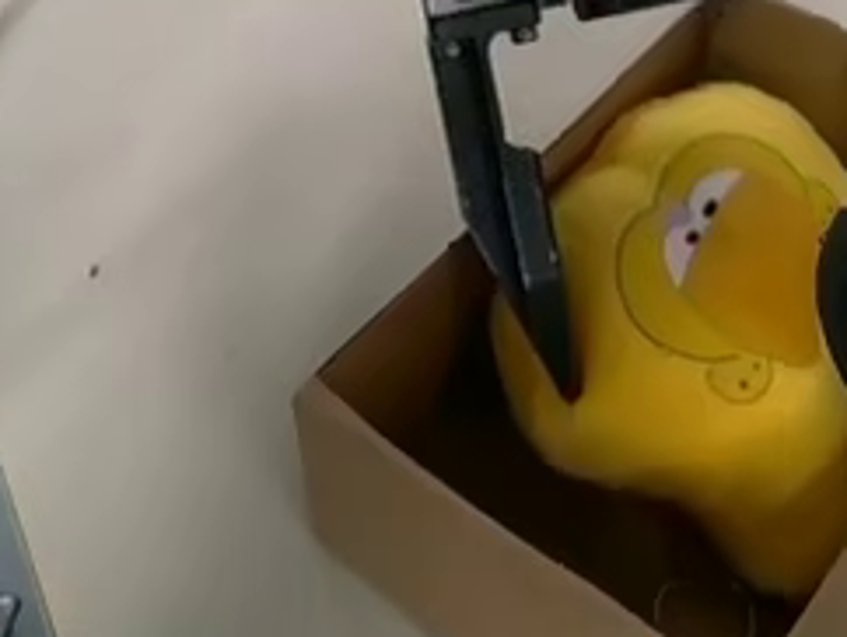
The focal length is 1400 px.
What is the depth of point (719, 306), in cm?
24.9
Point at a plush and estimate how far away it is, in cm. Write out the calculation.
Position in the image: (705, 274)
Edge pixels: (627, 487), (831, 152)
Size in the image = sqrt((831 - 627)**2 + (487 - 152)**2) = 392 px
Real size ~ 7.7 cm
Depth = focal length * real size / size in the image = 1400 * 7.7 / 392 = 27.5 cm
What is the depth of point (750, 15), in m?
0.304
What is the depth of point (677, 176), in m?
0.266
